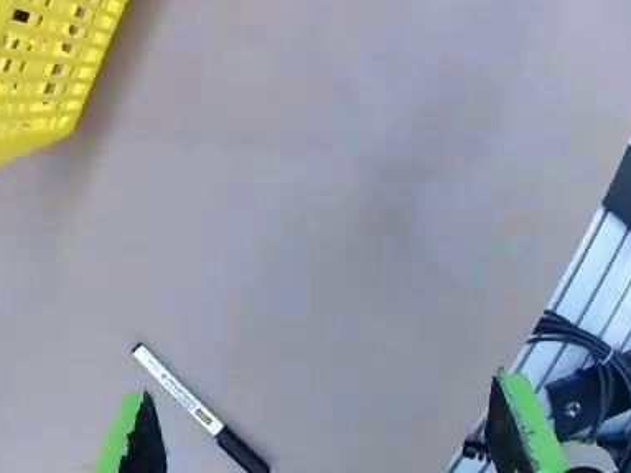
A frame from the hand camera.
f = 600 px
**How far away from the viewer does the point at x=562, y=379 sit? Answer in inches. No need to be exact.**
It's 21in away.

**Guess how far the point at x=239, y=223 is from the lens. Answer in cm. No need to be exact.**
40cm or so.

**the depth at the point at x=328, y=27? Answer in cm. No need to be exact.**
Close to 37cm.

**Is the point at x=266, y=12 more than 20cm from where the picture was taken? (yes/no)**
yes

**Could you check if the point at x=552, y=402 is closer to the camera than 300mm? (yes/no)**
no

